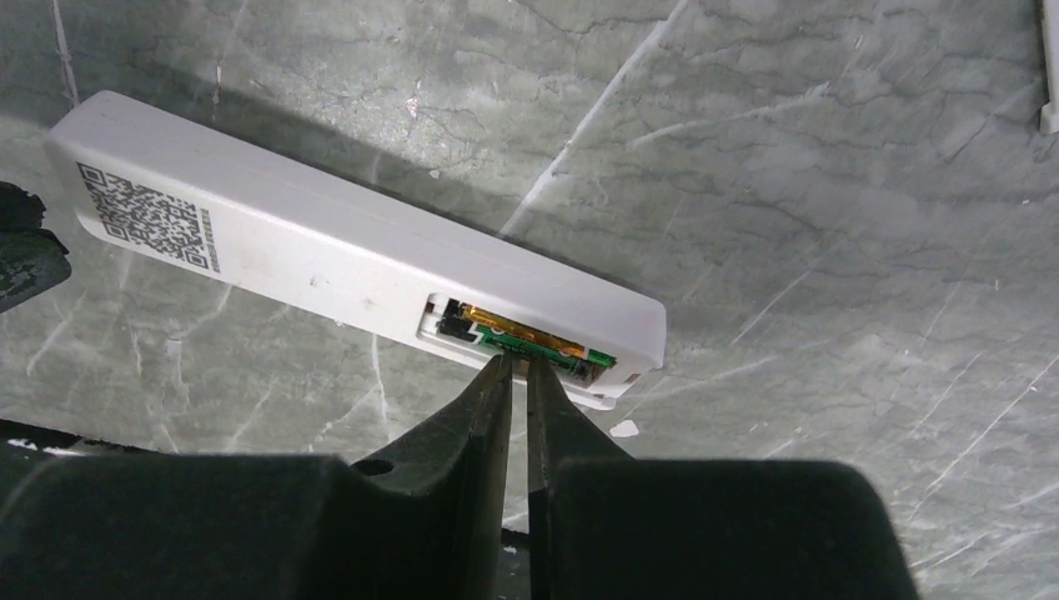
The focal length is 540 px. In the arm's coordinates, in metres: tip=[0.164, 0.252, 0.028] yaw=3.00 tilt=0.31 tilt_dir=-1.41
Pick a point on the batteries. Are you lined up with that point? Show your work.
Batteries: pixel (513, 328)
Going straight down, the gripper lands at: (527, 321)
Gap right in the image ≈ -0.001 m
Gap up in the image ≈ 0.013 m
Image right, in the arm's axes = (cos(yaw), sin(yaw)) = (cos(3.00), sin(3.00)) = (-0.990, 0.141)
Image up, in the arm's axes = (-sin(yaw), cos(yaw)) = (-0.141, -0.990)
Move = gap right × image right + gap up × image up = -0.001 × (-0.990, 0.141) + 0.013 × (-0.141, -0.990) = (-0.001, -0.013) m
Goal = tip + move = (0.164, 0.252) + (-0.001, -0.013) = (0.163, 0.239) m
Distance to move = √((-0.001)² + (-0.013)²) = 0.013 m
Lined up (within 0.02 m)? 0.013 < 0.02, so yes
